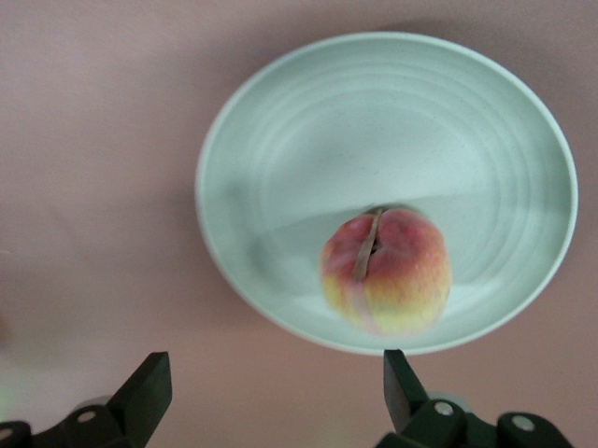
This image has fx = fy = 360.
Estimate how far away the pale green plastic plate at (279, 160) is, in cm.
21.1
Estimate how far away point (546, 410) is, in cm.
30.7
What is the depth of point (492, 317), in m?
0.237
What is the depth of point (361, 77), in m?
0.192
